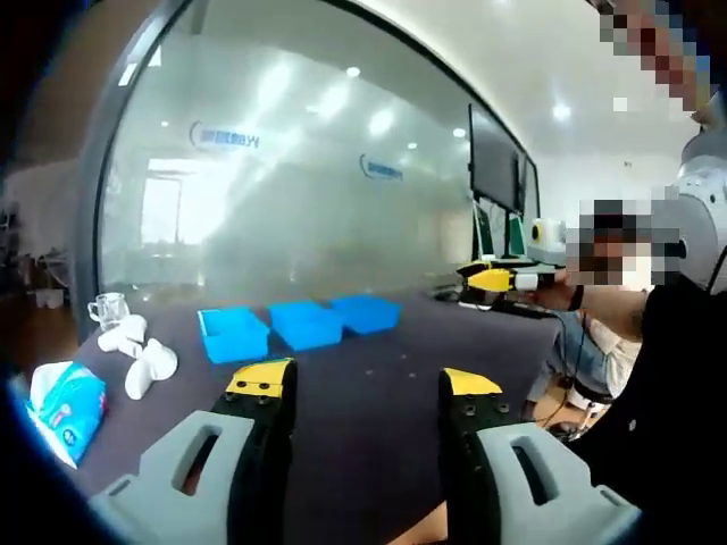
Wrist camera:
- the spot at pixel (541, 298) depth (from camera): 12 in
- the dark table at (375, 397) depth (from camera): 11 in
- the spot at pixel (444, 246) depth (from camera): 52 in
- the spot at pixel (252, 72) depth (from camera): 22 in
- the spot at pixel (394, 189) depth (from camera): 40 in
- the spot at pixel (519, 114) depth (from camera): 72 in
